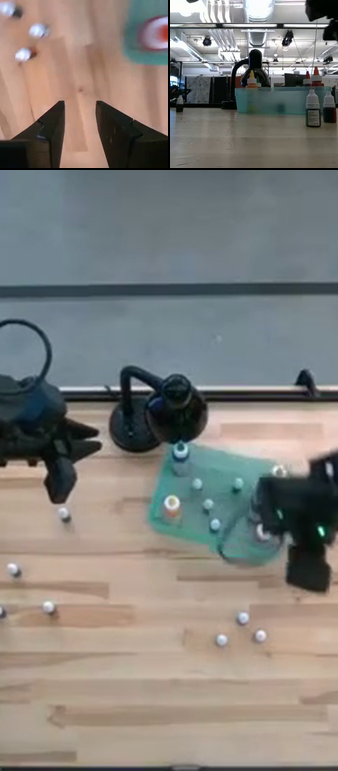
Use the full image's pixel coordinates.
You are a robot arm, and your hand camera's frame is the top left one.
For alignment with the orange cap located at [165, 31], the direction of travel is right.
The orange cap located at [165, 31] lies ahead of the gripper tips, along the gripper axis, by 3.8 cm.
